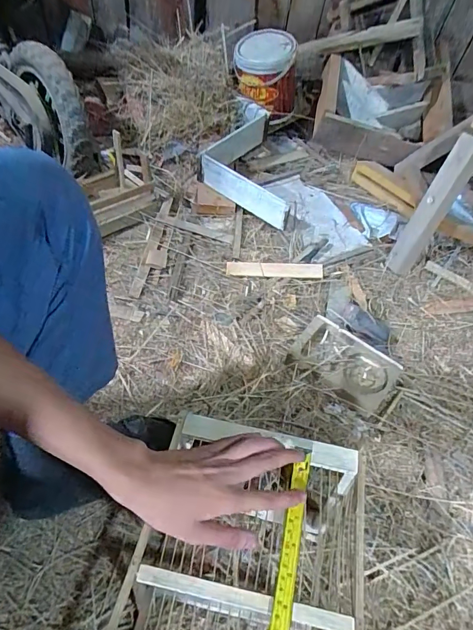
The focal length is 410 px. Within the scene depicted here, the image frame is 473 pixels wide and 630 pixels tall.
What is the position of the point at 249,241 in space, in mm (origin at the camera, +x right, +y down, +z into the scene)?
(34, -191, 1073)

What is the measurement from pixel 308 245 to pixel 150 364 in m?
0.480

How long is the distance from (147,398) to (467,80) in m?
1.610

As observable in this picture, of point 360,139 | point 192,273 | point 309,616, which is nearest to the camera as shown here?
point 309,616

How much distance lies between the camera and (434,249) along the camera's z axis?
1.040 meters

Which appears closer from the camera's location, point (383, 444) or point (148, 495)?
point (148, 495)

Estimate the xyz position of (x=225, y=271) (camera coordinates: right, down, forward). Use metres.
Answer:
(-0.025, -0.102, 0.970)

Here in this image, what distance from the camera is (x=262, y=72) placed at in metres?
1.147

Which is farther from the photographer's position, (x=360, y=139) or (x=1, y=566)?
(x=360, y=139)

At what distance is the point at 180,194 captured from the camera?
1.131 metres

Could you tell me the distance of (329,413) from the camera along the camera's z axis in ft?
2.437

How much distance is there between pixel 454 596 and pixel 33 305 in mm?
664

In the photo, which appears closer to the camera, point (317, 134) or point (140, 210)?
point (140, 210)

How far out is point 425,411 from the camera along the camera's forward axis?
77.0cm

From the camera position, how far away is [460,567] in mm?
603

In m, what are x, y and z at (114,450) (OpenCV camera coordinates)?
(-0.109, 0.120, 0.369)

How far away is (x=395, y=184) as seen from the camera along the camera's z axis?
122.7 cm

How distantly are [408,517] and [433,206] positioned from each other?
2.072 ft

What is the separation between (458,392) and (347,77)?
1.034 metres

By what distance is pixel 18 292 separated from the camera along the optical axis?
39.3 centimetres

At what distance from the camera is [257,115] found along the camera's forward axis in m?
1.151

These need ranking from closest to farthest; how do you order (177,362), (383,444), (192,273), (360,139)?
(383,444) < (177,362) < (192,273) < (360,139)

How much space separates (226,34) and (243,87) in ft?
0.462
